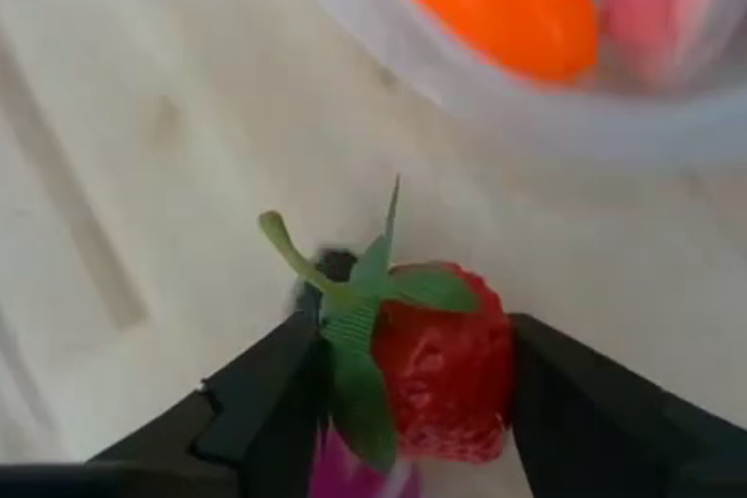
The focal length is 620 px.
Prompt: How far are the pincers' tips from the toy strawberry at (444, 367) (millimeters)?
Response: 13 mm

